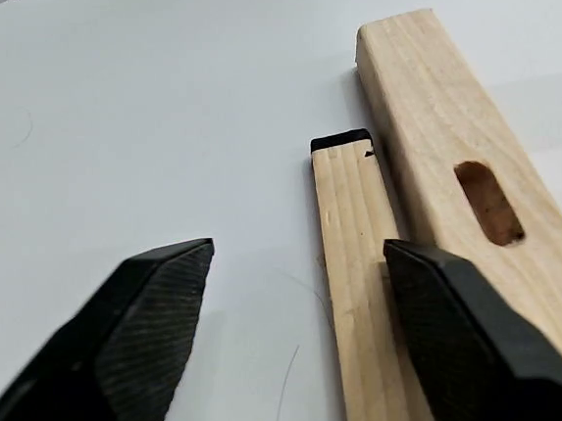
**Question:** Length of the straight line joining the loose crossbar @ column 347, row 208 and the slotted leg @ column 435, row 118 in centimeters?
**Answer:** Roughly 5.0 cm.

**Question:** Roughly how far is the spot at column 529, row 213 from the spot at column 325, row 384 in the actual scene in centimeters?
**Answer:** 8.3 cm

**Question:** Could you tell me how far apart the spot at column 354, row 298 and the spot at column 414, row 369 really are in centimeters?
**Answer:** approx 2.5 cm

**Question:** How far from the camera would you say the slotted leg @ column 435, row 118 is in centimeters?
**Answer:** I'd estimate 11.6 cm.

**Question:** Which one's nearer, the spot at column 315, row 146 or the loose crossbar @ column 347, row 208?
**Answer:** Should be the loose crossbar @ column 347, row 208.

**Question:** Need depth of the spot at column 437, row 236 from the camera. [centimeters]
**Answer:** It's about 9.2 cm away.

